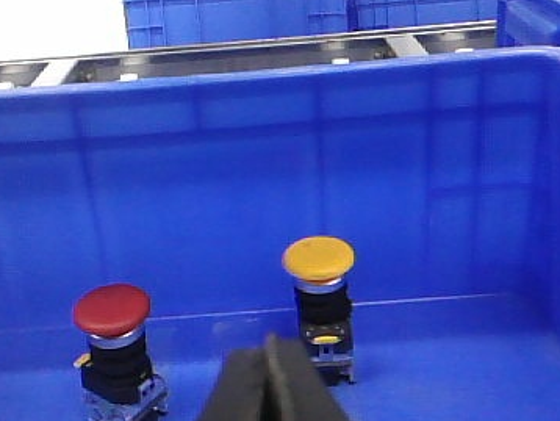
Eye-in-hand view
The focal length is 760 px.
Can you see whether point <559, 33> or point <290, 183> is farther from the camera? Point <559, 33>, I'd say.
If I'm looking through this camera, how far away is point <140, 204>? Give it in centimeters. The camera is 44.5cm from point <140, 204>.
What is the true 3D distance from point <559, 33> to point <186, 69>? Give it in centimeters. I'd say 57.4cm.
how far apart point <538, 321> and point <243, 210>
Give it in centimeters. Estimated: 18.2cm.
